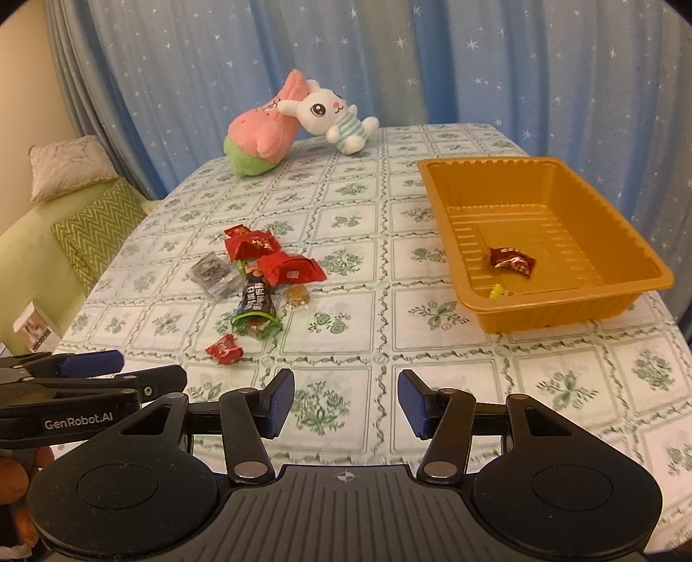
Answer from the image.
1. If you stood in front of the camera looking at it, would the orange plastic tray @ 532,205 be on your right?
no
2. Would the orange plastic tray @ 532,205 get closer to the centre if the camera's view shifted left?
no
